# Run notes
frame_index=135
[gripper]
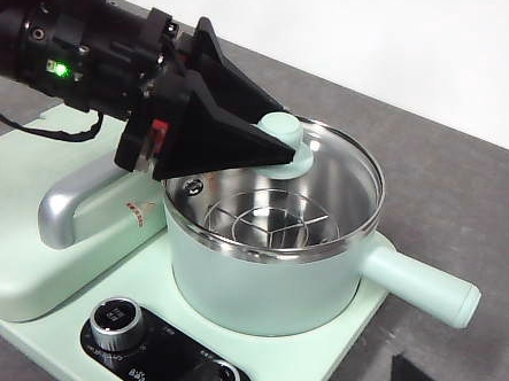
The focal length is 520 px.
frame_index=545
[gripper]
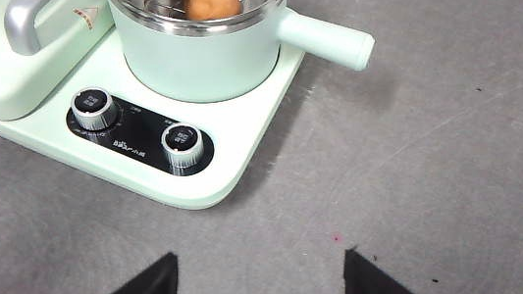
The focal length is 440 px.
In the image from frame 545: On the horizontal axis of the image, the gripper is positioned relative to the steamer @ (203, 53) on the right.
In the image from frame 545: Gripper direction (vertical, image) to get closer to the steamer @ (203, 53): up.
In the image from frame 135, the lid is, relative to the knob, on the right.
